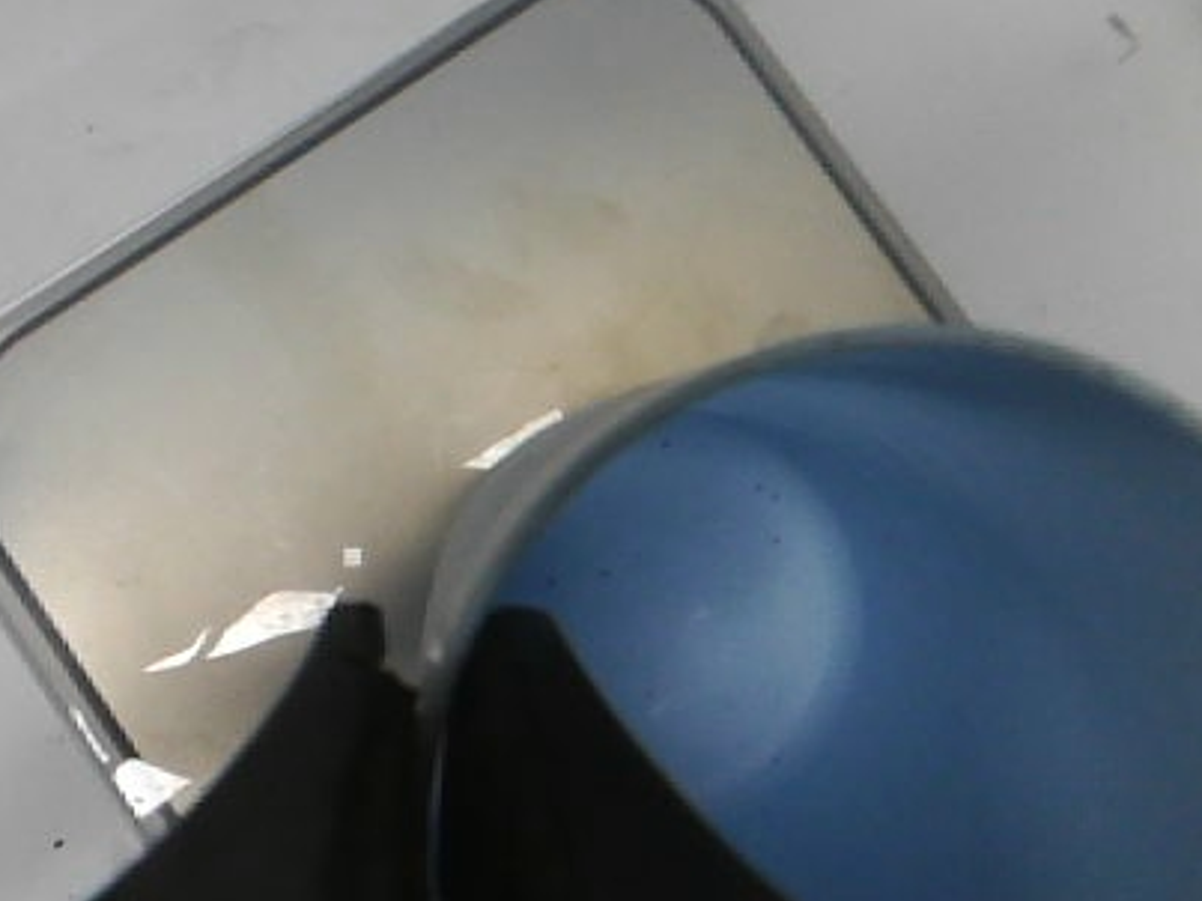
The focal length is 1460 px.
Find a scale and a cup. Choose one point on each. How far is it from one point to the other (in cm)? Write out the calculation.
Scale: at (395, 329), depth ≈ 21.3 cm
Cup: at (958, 687), depth ≈ 16.6 cm
Gap in the image plane ≈ 7.8 cm
Depth gap = 21.3 - 16.6 = 4.7 cm
Straight-line distance = sqrt(gap in the image plane^2 + depth gap^2) = sqrt(7.8^2 + 4.7^2) = 9.1 cm
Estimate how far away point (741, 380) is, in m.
0.159
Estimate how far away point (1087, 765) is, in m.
0.152
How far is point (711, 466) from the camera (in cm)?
18.0
